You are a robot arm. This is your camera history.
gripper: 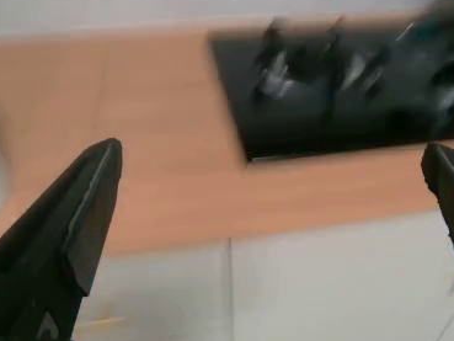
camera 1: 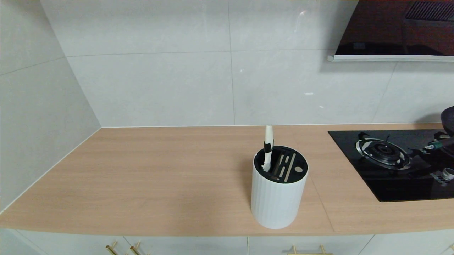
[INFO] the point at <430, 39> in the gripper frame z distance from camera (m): 0.764
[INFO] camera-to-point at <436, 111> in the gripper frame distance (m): 0.597
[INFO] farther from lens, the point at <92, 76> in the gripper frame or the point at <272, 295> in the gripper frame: point at <92, 76> in the gripper frame
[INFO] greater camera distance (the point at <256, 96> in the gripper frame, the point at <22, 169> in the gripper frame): point at <256, 96> in the gripper frame
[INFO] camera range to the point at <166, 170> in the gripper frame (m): 0.502
